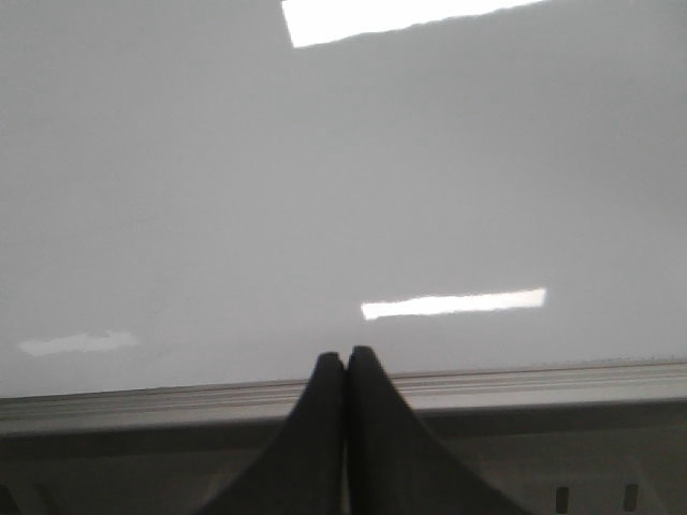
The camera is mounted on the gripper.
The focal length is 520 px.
Seen from the camera, of the spot at pixel [10, 33] and the spot at pixel [439, 383] the further one is the spot at pixel [10, 33].
In this photo, of the spot at pixel [616, 379] and the spot at pixel [204, 200], the more distant one is the spot at pixel [204, 200].
The distance separating the whiteboard at [321, 182] and the spot at pixel [616, 379] is roughly 6.7 inches.
In this image, the depth of the whiteboard at [321, 182] is roughly 11.0 inches.
